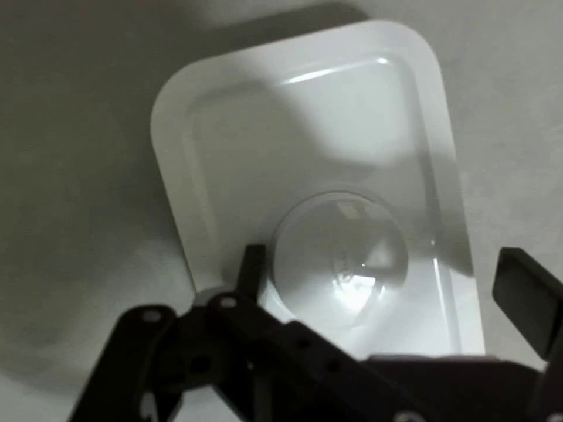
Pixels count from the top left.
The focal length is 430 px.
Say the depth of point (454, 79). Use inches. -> 7.4 inches
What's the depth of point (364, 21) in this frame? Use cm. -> 17.9 centimetres
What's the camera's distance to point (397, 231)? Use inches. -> 6.8 inches
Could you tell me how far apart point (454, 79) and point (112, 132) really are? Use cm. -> 14.7 centimetres
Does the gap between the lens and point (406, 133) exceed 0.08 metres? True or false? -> true
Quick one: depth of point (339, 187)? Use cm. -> 17.8 centimetres
